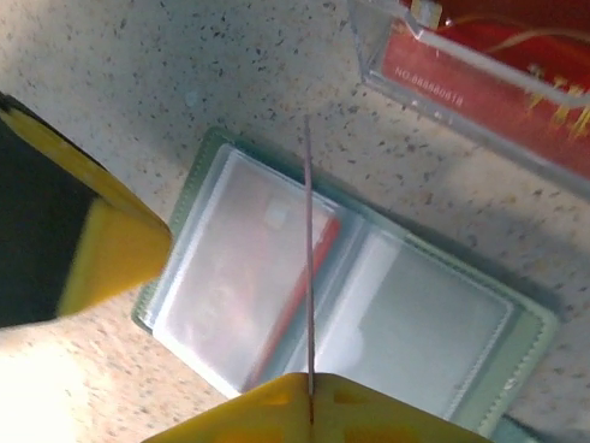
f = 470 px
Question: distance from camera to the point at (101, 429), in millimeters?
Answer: ~249 mm

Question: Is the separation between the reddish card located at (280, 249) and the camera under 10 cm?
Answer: no

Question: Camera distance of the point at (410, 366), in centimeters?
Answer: ~17.1 cm

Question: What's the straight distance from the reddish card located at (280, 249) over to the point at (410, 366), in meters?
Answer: ~0.067 m

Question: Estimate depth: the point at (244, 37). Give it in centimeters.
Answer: ~21.5 cm

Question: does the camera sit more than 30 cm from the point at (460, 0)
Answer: no

